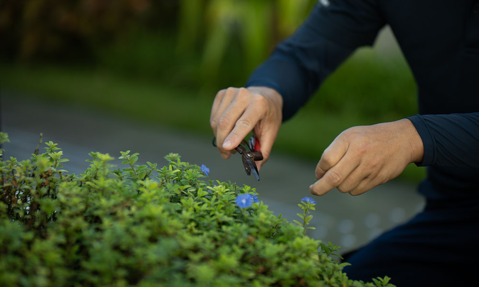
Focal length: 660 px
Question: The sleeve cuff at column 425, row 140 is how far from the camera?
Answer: Roughly 89.0 cm.

